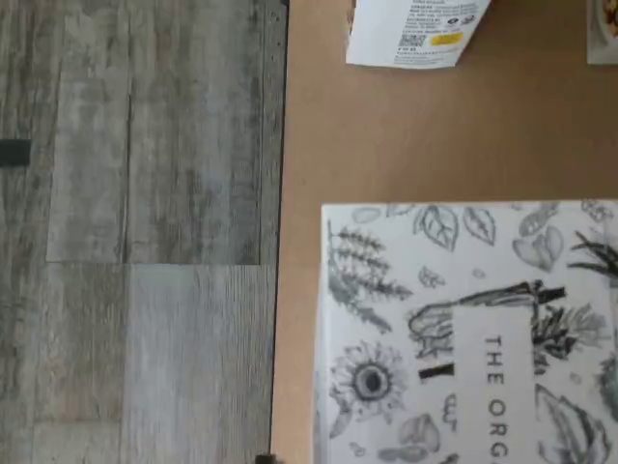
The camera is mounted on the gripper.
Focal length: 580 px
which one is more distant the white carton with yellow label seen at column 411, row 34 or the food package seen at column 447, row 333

The white carton with yellow label

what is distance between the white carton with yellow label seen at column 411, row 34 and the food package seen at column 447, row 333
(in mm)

196 millimetres

